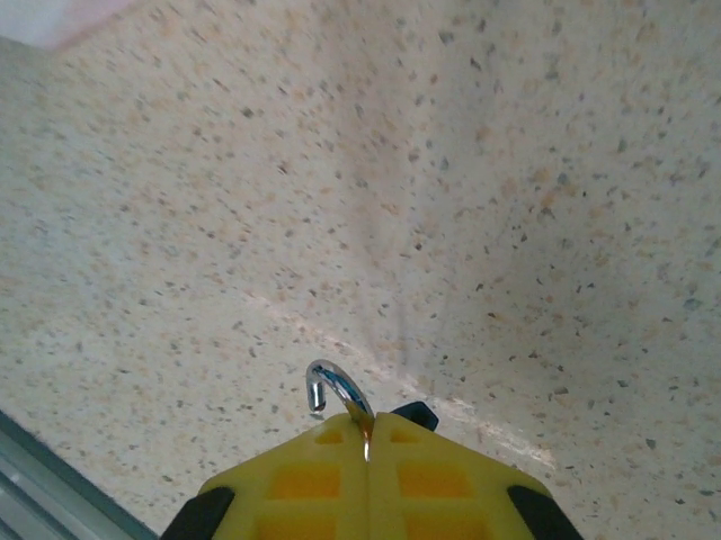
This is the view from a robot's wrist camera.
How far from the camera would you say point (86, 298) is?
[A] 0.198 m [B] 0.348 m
A
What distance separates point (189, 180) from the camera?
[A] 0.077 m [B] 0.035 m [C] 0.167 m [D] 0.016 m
C
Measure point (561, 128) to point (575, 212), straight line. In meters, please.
0.023 m
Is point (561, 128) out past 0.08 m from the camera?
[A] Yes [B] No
A
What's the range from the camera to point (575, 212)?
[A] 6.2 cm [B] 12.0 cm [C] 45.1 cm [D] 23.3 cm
B
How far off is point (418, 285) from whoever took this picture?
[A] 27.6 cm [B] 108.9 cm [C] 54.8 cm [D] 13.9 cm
D
